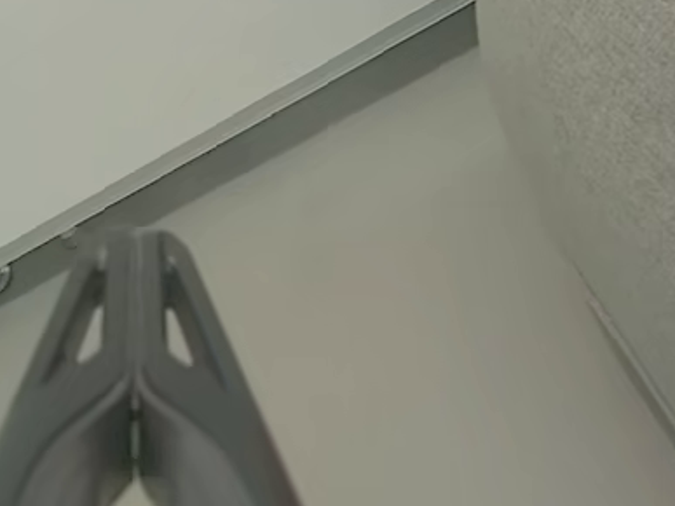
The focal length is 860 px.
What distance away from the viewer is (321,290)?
681 millimetres

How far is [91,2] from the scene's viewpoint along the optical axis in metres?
0.606

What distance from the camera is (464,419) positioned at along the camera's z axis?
581 mm

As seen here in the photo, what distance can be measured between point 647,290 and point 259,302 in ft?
1.340

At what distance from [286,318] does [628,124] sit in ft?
1.359

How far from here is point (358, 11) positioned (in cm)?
68.5

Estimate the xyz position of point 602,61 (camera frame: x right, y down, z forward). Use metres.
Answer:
(0.082, -0.062, 0.300)

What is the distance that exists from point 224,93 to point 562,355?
316 mm

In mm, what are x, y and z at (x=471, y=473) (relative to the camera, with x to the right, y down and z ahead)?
(76, 131, 561)

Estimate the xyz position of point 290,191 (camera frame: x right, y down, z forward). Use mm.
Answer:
(-40, -53, 752)

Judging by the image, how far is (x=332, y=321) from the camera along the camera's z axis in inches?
25.98

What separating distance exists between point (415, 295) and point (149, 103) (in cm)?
25.6

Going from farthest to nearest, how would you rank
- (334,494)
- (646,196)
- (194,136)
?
(194,136) → (334,494) → (646,196)

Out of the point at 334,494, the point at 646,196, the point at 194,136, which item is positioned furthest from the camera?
the point at 194,136

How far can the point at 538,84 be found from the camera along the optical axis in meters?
0.351

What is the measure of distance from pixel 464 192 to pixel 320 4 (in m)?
0.179

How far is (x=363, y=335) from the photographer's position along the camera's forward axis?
642 mm

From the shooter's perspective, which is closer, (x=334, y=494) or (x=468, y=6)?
(x=334, y=494)

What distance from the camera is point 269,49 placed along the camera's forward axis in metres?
0.685

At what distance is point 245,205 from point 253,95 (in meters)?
0.105

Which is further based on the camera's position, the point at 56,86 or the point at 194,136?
the point at 194,136

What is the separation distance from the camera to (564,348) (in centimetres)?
58.5
